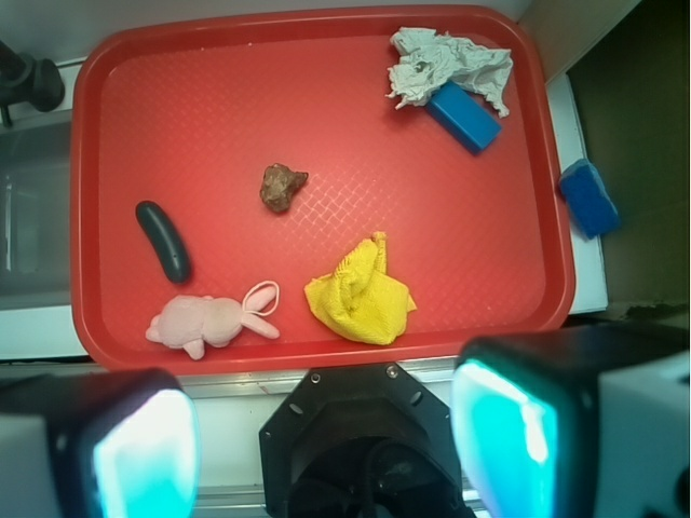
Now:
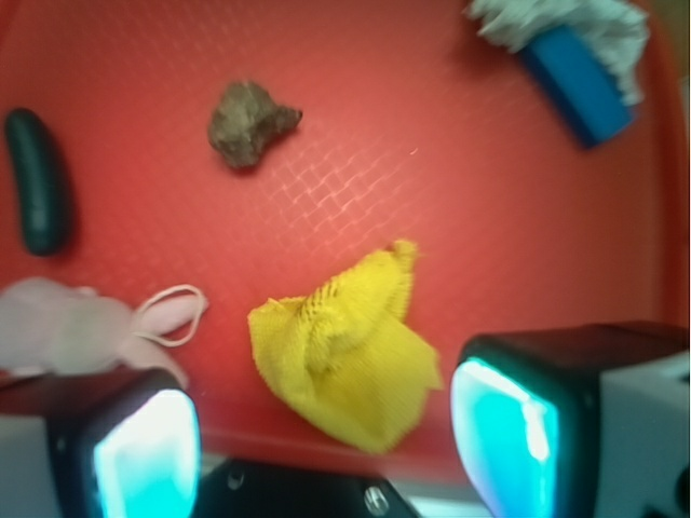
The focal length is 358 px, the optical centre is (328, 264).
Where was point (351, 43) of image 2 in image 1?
[325, 124]
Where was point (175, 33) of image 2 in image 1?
[221, 139]
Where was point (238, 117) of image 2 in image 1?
[276, 185]
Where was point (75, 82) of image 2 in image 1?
[167, 179]
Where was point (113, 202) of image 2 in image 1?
[211, 245]
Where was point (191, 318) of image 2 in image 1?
[274, 297]
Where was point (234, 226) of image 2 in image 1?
[283, 243]
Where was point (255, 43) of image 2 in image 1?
[270, 136]
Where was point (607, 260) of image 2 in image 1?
[502, 216]
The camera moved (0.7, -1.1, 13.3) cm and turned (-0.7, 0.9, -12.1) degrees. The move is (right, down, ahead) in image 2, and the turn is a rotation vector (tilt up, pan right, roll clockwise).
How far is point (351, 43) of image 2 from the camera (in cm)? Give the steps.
Same point in image 1: (325, 124)
Lens distortion: small
With the camera's turn undone = (325, 124) rotated by (0.7, -0.9, 12.1) degrees = (349, 121)
Parallax in y = 121 - 43 = 78 px
Pixels from centre = 121 - 264 = -143 px
Depth = (focal length * move down - pixels from centre * move ahead) / parallax = (358 * (-1.1) - (-143) * 13.3) / 78 = (-393.8 - (-1901.9)) / 78 = 1508.1 / 78 = 19.3 cm
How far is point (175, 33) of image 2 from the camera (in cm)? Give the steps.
Same point in image 1: (221, 139)
Lens distortion: too large to triangulate
Depth ~ 18.4 cm
